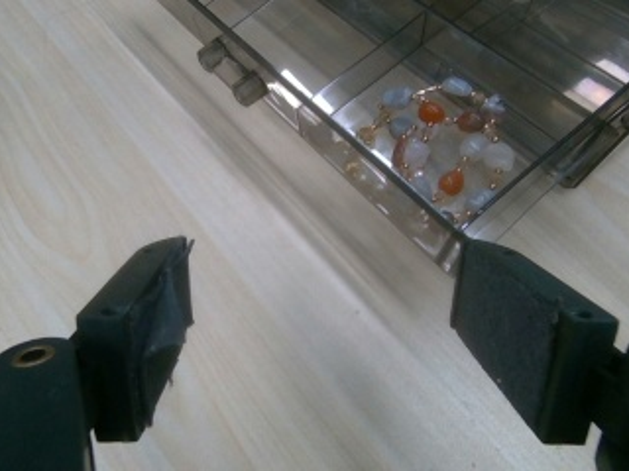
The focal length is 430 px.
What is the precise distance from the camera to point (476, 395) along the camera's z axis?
0.155m

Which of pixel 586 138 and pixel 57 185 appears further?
pixel 57 185

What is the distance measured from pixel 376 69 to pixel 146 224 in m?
0.129

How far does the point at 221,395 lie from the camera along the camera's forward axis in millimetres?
152

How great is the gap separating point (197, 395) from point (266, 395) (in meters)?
0.025

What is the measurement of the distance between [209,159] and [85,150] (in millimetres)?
63

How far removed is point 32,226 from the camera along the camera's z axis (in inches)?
7.12

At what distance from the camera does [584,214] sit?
0.188 metres

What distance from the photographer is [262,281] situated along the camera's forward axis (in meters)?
0.172

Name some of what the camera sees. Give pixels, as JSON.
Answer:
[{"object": "bead bracelet", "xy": [441, 138]}]

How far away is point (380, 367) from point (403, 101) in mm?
98

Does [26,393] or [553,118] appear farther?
[553,118]

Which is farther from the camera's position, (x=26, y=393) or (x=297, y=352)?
(x=297, y=352)

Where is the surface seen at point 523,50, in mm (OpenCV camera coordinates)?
(109, -98, 232)

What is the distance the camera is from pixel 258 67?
0.510 feet

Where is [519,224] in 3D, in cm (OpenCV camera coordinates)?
(8.6, -0.5, 18.6)

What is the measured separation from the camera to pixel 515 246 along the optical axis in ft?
0.594

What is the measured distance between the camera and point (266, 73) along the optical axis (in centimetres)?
15.4
